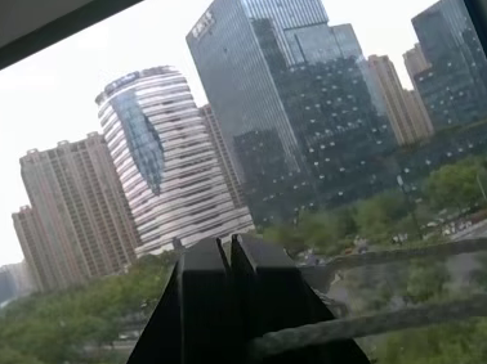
Say the depth of the spot at (241, 252).
a: 0.053 metres
b: 0.088 metres
b: 0.088 metres
Range to the spot at (209, 290)?
a: 0.145 metres
b: 0.038 metres
c: 0.074 metres
c: 0.074 metres
Does the gap between the lens and the spot at (207, 295) exceed 0.2 metres?
a: No
b: Yes
a: No
What depth does the camera see the spot at (310, 343) at?
a: 0.064 metres
b: 0.121 metres
a: 0.064 metres
how far away is the spot at (291, 303) from the camera in this shot
a: 0.073 metres
b: 0.040 metres
a: 0.073 metres
